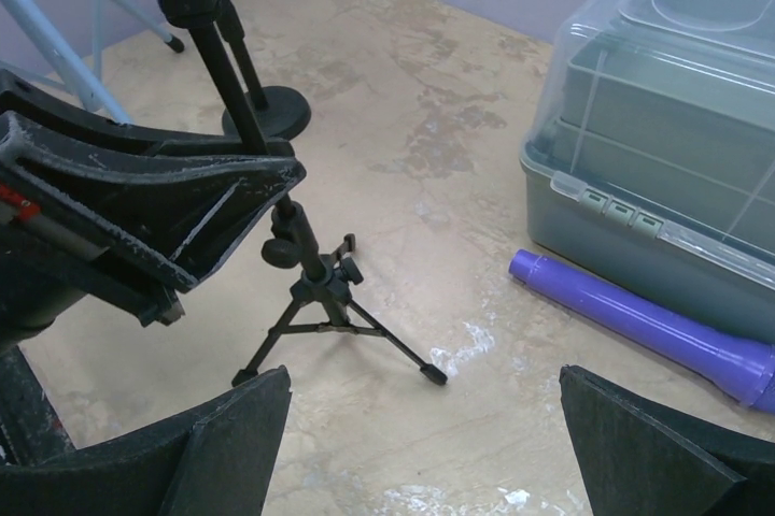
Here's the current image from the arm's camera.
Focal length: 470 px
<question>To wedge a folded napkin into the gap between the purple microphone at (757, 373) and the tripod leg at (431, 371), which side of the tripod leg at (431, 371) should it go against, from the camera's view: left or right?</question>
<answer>right</answer>
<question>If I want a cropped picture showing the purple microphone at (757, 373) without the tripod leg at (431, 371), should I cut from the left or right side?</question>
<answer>left</answer>
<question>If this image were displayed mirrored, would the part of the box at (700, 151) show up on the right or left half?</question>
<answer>left</answer>
